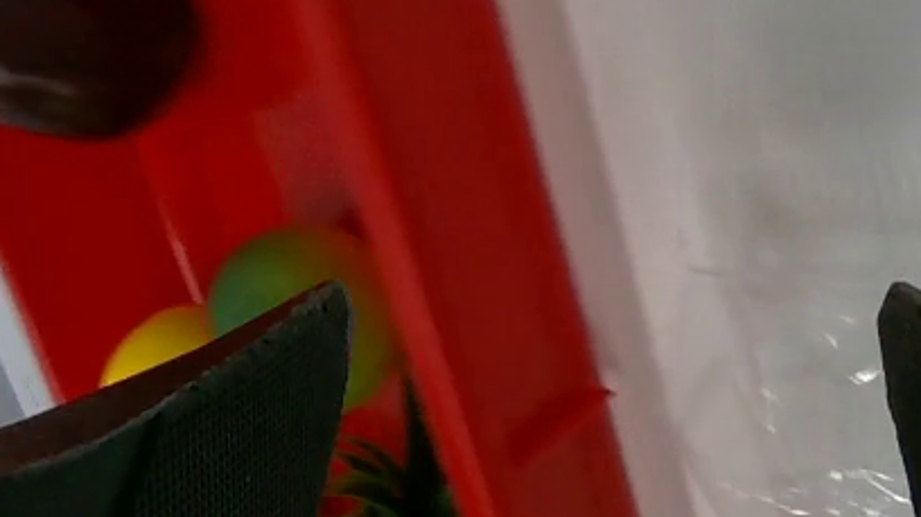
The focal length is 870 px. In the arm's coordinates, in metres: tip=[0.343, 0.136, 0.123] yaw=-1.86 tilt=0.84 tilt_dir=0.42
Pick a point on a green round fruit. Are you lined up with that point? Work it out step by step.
Green round fruit: at (285, 263)
Spot straight below the gripper: (834, 168)
Offset right in the picture ≈ -0.180 m
Offset up in the picture ≈ -0.050 m
Picture right, in the arm's axes = (cos(yaw), sin(yaw)) = (cos(-1.86), sin(-1.86)) = (-0.285, -0.958)
Picture up, in the arm's axes = (-sin(yaw), cos(yaw)) = (0.958, -0.285)
Move = offset right · picture right + offset up · picture up = -0.180 · (-0.285, -0.958) + (-0.050) · (0.958, -0.285) = (0.003, 0.187) m
Target = tip + move = (0.343, 0.136) + (0.003, 0.187) = (0.346, 0.323) m
Length of the move = √(0.003² + 0.187²) = 0.187 m
Lined up (within 0.02 m)? 0.187 ≥ 0.02, so no
